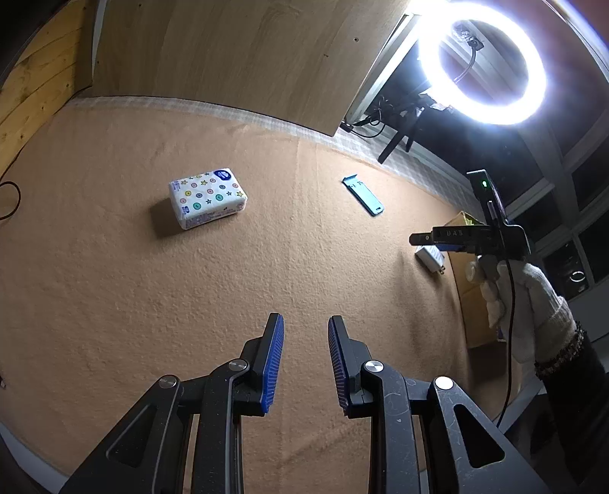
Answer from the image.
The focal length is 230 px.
Operator: Do you think the surface at x=388, y=119 or the surface at x=416, y=384 is closer to the camera?
a) the surface at x=388, y=119
b) the surface at x=416, y=384
Robot: b) the surface at x=416, y=384
Operator: What's the distance to the surface at x=502, y=213 from the camera position?
a) 29 cm
b) 20 cm
c) 13 cm
Robot: b) 20 cm
Operator: How much is the distance from the surface at x=204, y=299 to the surface at x=388, y=119?
a) 34 cm
b) 60 cm
Robot: b) 60 cm
